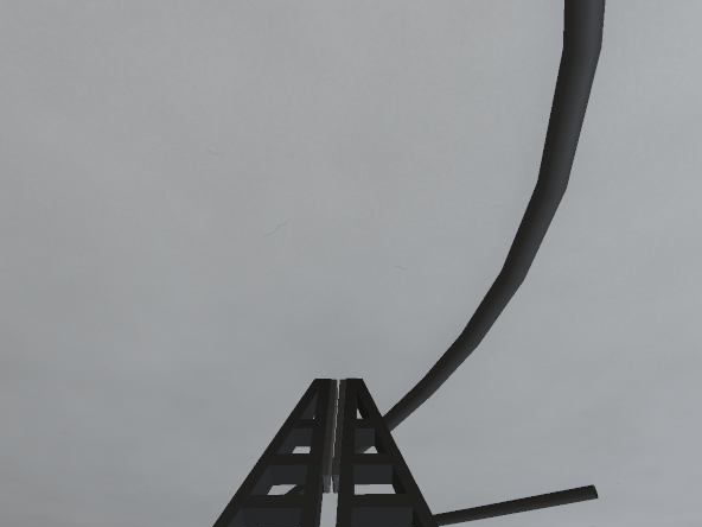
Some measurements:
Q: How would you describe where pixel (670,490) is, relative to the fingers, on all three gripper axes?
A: right 13 cm, down 8 cm, forward 2 cm
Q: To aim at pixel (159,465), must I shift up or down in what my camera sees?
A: down
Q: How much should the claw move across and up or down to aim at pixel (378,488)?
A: right 1 cm, down 9 cm
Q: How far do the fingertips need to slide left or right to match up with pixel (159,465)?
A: left 8 cm
